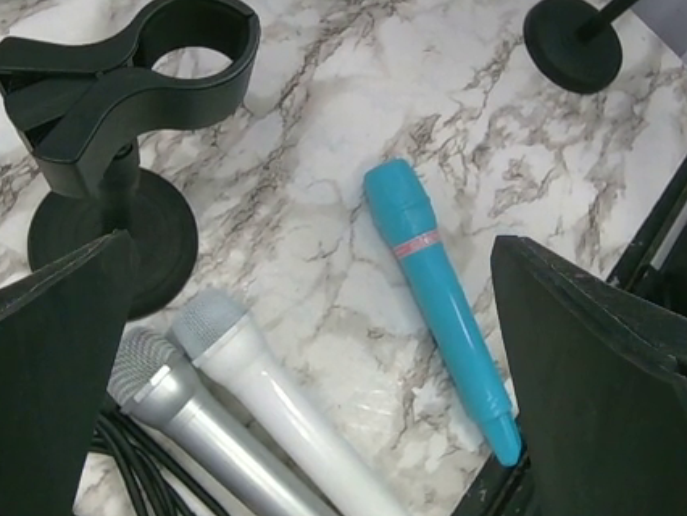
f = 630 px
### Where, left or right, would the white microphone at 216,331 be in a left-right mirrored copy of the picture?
Right.

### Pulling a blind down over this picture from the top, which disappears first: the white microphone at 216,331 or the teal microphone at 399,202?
The teal microphone.

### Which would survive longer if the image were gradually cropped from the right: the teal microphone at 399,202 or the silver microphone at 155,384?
The silver microphone.

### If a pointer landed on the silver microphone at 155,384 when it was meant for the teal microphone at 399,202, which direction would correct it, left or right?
Right.

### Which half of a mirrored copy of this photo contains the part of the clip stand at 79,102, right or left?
Right.

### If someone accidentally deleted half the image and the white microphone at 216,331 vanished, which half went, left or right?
Left.

